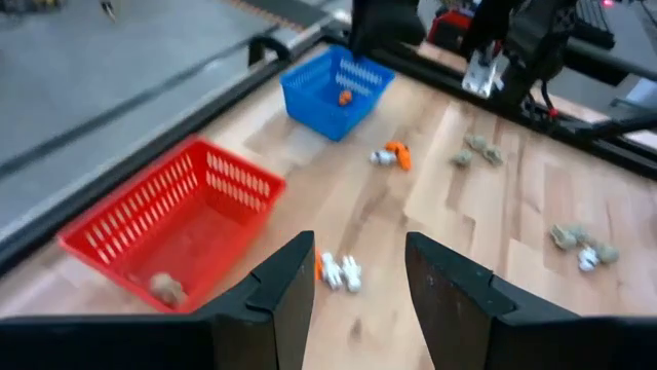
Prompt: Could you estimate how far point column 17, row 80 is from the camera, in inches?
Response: roughly 64.7in

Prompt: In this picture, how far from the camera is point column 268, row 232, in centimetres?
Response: roughly 34.8cm

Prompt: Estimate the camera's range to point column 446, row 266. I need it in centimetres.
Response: roughly 7.9cm

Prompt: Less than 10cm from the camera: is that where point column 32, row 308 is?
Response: nope

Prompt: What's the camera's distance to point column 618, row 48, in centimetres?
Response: roughly 76.8cm

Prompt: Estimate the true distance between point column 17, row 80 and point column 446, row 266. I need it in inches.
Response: roughly 90.5in

